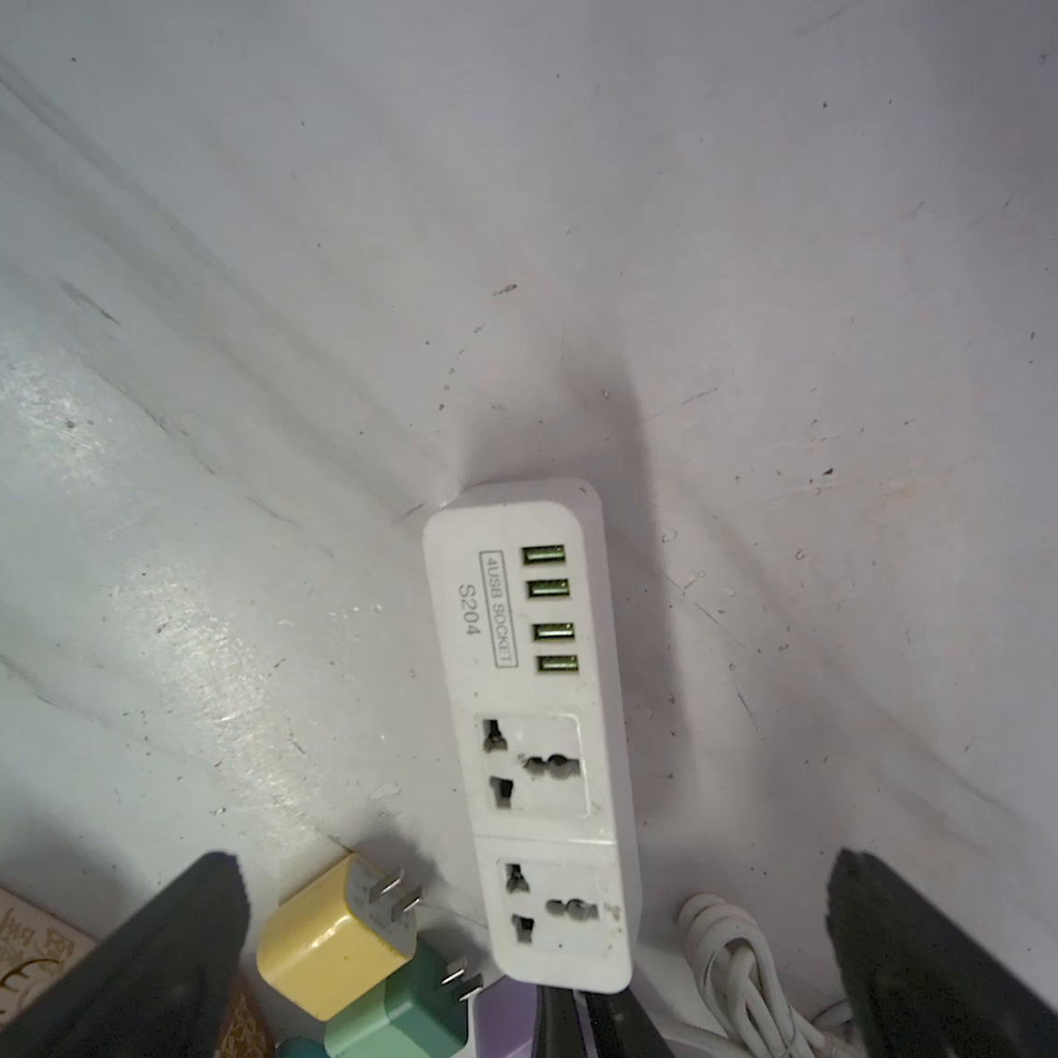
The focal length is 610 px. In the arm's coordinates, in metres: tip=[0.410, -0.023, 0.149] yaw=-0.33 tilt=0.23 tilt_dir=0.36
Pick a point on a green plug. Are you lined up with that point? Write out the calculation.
Green plug: at (398, 1029)
Spot straight below the gripper: (497, 629)
Gap right in the picture ≈ -0.042 m
Gap up in the picture ≈ -0.173 m
Picture right, in the arm's axes = (cos(yaw), sin(yaw)) = (cos(-0.33), sin(-0.33)) = (0.946, -0.324)
Picture up, in the arm's axes = (-sin(yaw), cos(yaw)) = (0.324, 0.946)
Move = gap right × picture right + gap up × picture up = -0.042 × (0.946, -0.324) + (-0.173) × (0.324, 0.946) = (-0.096, -0.150) m
New position = tip + move = (0.410, -0.023) + (-0.096, -0.150) = (0.314, -0.173) m
Distance to move = √((-0.096)² + (-0.150)²) = 0.178 m
Lined up (within 0.02 m)? 0.178 ≥ 0.02, so no
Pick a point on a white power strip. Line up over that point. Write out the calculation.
White power strip: at (514, 545)
Spot straight below the gripper: (497, 629)
Gap right in the picture ≈ 0.005 m
Gap up in the picture ≈ 0.023 m
Picture right, in the arm's axes = (cos(yaw), sin(yaw)) = (cos(-0.33), sin(-0.33)) = (0.946, -0.324)
Picture up, in the arm's axes = (-sin(yaw), cos(yaw)) = (0.324, 0.946)
Move = gap right × picture right + gap up × picture up = 0.005 × (0.946, -0.324) + 0.023 × (0.324, 0.946) = (0.012, 0.020) m
New position = tip + move = (0.410, -0.023) + (0.012, 0.020) = (0.422, -0.003) m
Distance to move = √(0.012² + 0.020²) = 0.023 m
Lined up already (within 0.02 m)? 0.023 ≥ 0.02, so no
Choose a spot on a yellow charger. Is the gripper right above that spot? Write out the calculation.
Yellow charger: at (337, 937)
Spot straight below the gripper: (497, 629)
Gap right in the picture ≈ -0.060 m
Gap up in the picture ≈ -0.124 m
Picture right, in the arm's axes = (cos(yaw), sin(yaw)) = (cos(-0.33), sin(-0.33)) = (0.946, -0.324)
Picture up, in the arm's axes = (-sin(yaw), cos(yaw)) = (0.324, 0.946)
Move = gap right × picture right + gap up × picture up = -0.060 × (0.946, -0.324) + (-0.124) × (0.324, 0.946) = (-0.097, -0.098) m
New position = tip + move = (0.410, -0.023) + (-0.097, -0.098) = (0.313, -0.121) m
Distance to move = √((-0.097)² + (-0.098)²) = 0.138 m
Lined up (within 0.02 m)? 0.138 ≥ 0.02, so no
